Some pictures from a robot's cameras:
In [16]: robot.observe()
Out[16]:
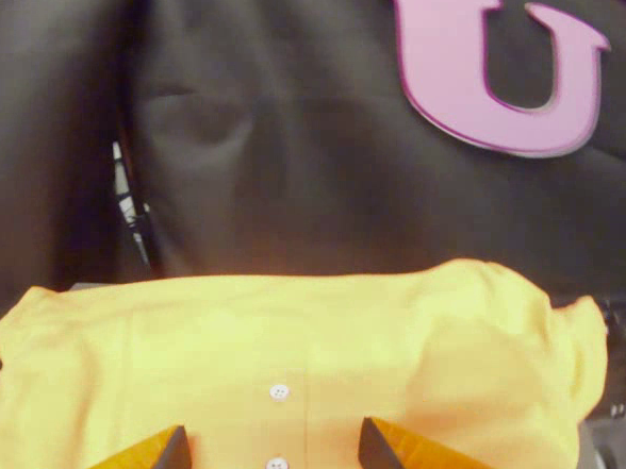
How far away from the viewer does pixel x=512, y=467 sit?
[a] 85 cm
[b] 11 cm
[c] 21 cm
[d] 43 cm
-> [b]
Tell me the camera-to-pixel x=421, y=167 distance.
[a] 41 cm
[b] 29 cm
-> [a]
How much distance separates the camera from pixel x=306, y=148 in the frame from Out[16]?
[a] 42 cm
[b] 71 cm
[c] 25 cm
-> [a]
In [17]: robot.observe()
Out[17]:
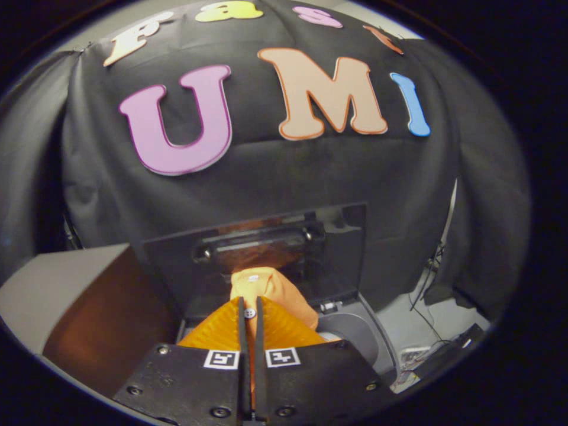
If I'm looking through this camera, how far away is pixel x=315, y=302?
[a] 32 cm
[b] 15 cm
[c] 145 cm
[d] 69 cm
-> [a]
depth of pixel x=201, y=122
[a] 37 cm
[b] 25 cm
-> [a]
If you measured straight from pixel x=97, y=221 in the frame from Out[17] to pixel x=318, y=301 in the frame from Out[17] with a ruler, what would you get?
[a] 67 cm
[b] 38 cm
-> [a]
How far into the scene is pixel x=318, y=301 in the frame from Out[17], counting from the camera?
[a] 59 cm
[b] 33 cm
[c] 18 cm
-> [b]
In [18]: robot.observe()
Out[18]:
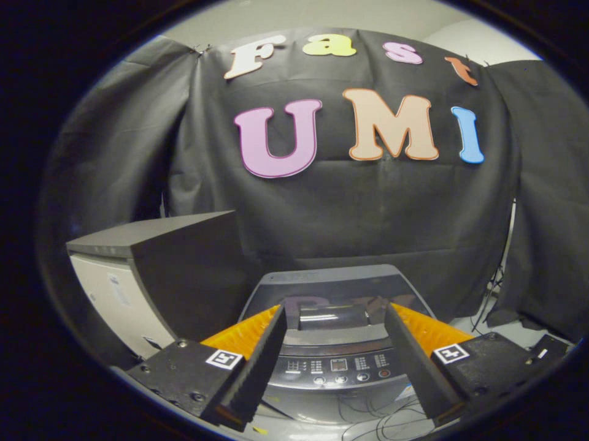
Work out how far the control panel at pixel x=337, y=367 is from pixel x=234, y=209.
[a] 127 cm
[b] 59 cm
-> [b]
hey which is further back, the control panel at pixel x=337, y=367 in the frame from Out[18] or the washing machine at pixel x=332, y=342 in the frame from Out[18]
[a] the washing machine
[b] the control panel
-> [a]
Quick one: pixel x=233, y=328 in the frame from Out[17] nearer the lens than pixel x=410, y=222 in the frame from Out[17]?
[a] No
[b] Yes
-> [b]
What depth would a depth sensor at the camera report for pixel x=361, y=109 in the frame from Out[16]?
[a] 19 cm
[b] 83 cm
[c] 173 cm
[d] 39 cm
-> [d]
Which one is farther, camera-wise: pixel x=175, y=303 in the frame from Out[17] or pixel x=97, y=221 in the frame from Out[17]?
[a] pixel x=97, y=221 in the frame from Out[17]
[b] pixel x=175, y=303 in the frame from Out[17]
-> [a]
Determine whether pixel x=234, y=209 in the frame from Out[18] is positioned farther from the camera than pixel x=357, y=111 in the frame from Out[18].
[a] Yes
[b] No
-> [a]
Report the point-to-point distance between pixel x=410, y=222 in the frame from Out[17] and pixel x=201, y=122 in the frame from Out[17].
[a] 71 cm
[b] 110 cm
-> [a]
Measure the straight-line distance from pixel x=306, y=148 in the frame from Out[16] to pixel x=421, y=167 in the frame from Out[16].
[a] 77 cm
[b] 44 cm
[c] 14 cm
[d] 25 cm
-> [c]
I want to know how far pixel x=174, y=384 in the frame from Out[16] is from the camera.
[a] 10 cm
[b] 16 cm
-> [b]
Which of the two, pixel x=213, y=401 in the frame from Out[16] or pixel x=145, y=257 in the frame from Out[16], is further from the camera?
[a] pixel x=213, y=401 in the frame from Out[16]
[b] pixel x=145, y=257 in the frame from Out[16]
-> [b]
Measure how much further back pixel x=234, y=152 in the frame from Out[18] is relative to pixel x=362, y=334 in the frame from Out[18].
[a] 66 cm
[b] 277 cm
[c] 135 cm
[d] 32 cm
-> [d]
